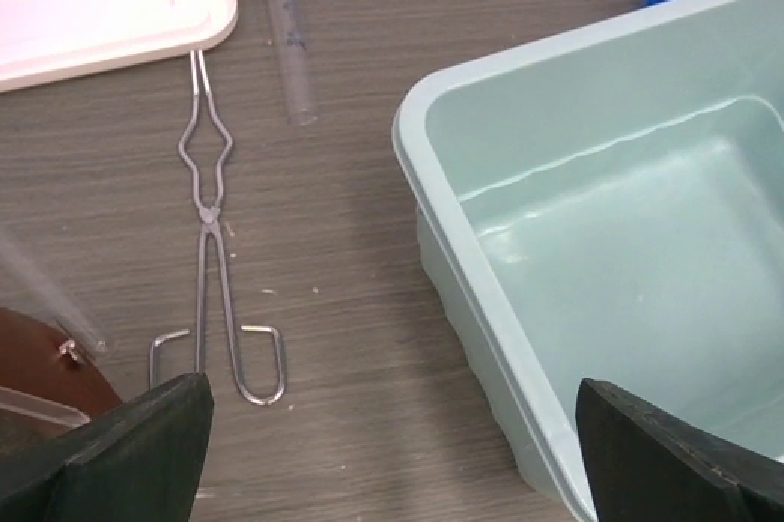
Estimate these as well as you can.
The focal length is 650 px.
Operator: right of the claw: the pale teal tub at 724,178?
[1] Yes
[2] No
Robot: 1
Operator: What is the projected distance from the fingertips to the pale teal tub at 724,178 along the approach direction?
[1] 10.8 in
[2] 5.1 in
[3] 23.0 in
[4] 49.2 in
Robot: 1
